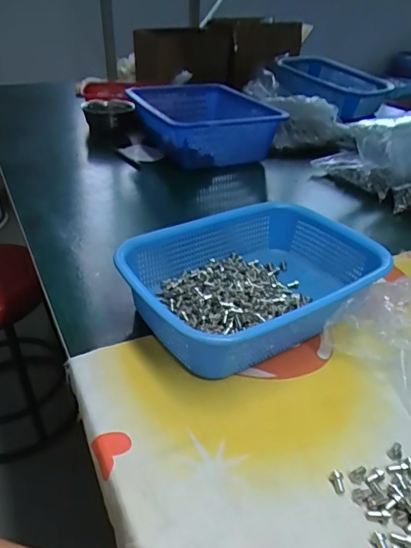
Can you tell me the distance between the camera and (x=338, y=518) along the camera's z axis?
0.317 meters

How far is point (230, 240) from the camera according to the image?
1.916 ft

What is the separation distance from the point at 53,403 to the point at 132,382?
33.92 inches

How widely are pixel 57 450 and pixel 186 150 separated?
2.979 feet

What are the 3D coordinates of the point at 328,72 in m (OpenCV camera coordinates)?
(0.384, -0.630, 1.347)

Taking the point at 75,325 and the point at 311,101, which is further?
the point at 311,101

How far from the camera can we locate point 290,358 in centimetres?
44.8

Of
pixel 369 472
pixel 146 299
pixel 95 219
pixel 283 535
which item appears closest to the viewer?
pixel 283 535

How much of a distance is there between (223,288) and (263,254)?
0.129 m

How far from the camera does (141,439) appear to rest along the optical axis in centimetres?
36.3

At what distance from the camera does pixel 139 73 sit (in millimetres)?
1185

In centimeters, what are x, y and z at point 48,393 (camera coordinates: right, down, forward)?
(-43.8, 33.2, 120.0)

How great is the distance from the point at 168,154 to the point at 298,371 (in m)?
0.590

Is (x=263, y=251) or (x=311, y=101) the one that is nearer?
(x=263, y=251)

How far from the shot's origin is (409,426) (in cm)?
38.3

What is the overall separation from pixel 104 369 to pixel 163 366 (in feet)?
0.191

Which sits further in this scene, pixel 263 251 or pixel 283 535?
pixel 263 251

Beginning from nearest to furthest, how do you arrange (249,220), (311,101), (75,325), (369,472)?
(369,472) < (75,325) < (249,220) < (311,101)

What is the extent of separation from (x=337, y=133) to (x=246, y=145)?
335 mm

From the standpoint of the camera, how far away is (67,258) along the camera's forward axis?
599 millimetres

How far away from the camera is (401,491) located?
1.069 feet

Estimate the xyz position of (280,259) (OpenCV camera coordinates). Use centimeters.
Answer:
(10.4, -2.0, 59.6)

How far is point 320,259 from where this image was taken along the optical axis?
1.844 feet
